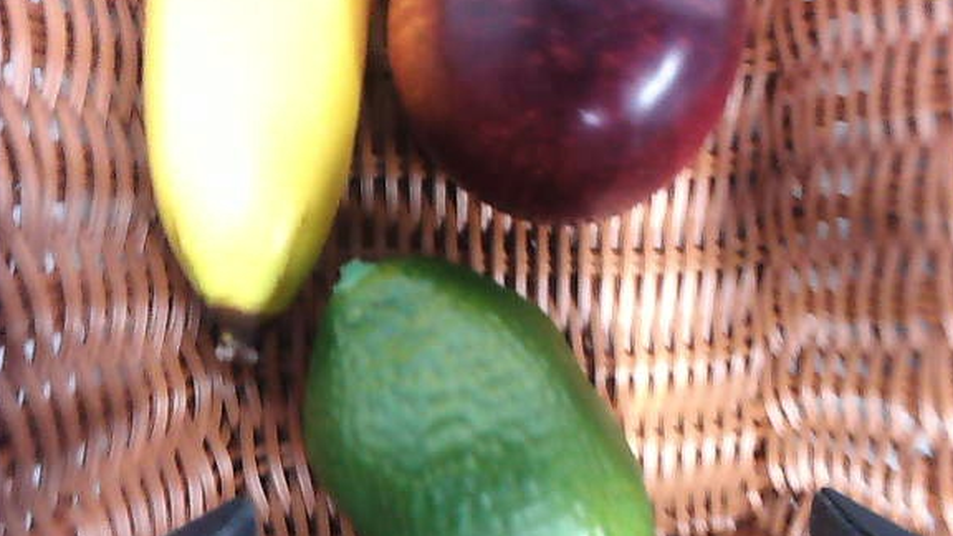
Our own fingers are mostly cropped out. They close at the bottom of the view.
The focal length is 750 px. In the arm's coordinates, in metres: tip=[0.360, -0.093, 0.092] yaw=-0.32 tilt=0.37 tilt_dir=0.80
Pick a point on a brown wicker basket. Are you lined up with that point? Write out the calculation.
Brown wicker basket: at (856, 267)
Where the gripper would land: (537, 506)
Gap right in the image ≈ 0.077 m
Gap up in the image ≈ 0.042 m
Image right, in the arm's axes = (cos(yaw), sin(yaw)) = (cos(-0.32), sin(-0.32)) = (0.949, -0.315)
Image up, in the arm's axes = (-sin(yaw), cos(yaw)) = (0.315, 0.949)
Move = gap right × image right + gap up × image up = 0.077 × (0.949, -0.315) + 0.042 × (0.315, 0.949) = (0.086, 0.016) m
Target = tip + move = (0.360, -0.093) + (0.086, 0.016) = (0.446, -0.077) m
Length of the move = √(0.086² + 0.016²) = 0.087 m
Lined up (within 0.02 m)? 0.087 ≥ 0.02, so no
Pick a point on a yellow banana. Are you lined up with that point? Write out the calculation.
Yellow banana: at (253, 101)
Where the gripper would land: (537, 506)
Gap right in the image ≈ -0.048 m
Gap up in the image ≈ 0.071 m
Image right, in the arm's axes = (cos(yaw), sin(yaw)) = (cos(-0.32), sin(-0.32)) = (0.949, -0.315)
Image up, in the arm's axes = (-sin(yaw), cos(yaw)) = (0.315, 0.949)
Move = gap right × image right + gap up × image up = -0.048 × (0.949, -0.315) + 0.071 × (0.315, 0.949) = (-0.023, 0.082) m
Target = tip + move = (0.360, -0.093) + (-0.023, 0.082) = (0.337, -0.011) m
Length of the move = √((-0.023)² + 0.082²) = 0.085 m
Lined up (within 0.02 m)? 0.085 ≥ 0.02, so no
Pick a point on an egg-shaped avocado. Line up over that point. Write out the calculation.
Egg-shaped avocado: at (475, 457)
Where the gripper would land: (537, 506)
Gap right in the image ≈ -0.010 m
Gap up in the image ≈ 0.008 m
Image right, in the arm's axes = (cos(yaw), sin(yaw)) = (cos(-0.32), sin(-0.32)) = (0.949, -0.315)
Image up, in the arm's axes = (-sin(yaw), cos(yaw)) = (0.315, 0.949)
Move = gap right × image right + gap up × image up = -0.010 × (0.949, -0.315) + 0.008 × (0.315, 0.949) = (-0.007, 0.011) m
Target = tip + move = (0.360, -0.093) + (-0.007, 0.011) = (0.353, -0.082) m
Length of the move = √((-0.007)² + 0.011²) = 0.013 m
Already lined up (within 0.02 m)? 0.013 < 0.02, so yes
